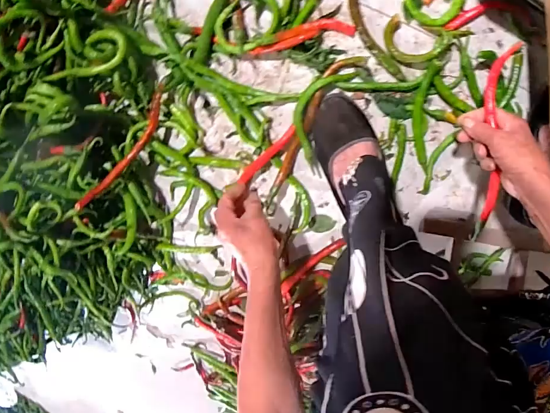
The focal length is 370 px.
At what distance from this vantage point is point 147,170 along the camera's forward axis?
584 mm

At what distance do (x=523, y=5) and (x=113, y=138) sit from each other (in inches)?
25.34

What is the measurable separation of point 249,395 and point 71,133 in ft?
1.385

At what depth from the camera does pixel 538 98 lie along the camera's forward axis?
41.2 cm

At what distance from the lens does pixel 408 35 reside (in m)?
0.418

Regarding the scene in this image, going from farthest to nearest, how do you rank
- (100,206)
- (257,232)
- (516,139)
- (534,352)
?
(100,206) > (257,232) > (516,139) > (534,352)

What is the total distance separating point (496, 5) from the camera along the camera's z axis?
0.365 meters

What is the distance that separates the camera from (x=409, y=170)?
1.706 ft

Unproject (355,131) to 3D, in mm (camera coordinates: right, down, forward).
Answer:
(106, -101, 475)

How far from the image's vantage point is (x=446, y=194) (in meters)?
0.531

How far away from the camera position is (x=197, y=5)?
44.8 centimetres

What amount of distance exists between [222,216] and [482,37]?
0.431m

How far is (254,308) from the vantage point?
429mm

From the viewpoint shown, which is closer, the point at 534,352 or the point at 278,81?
the point at 534,352

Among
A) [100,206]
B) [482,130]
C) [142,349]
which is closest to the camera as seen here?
[482,130]

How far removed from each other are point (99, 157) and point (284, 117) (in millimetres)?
310

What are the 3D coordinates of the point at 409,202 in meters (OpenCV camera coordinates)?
(0.211, -0.006, 0.550)

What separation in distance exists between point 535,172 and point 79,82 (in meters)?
0.605

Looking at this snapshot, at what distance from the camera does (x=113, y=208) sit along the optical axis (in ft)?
1.976

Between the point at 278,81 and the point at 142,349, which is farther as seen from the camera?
the point at 142,349

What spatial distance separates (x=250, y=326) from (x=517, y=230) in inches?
18.55

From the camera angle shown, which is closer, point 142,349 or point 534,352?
point 534,352

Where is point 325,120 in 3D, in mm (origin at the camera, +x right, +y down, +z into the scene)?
(65, -114, 475)
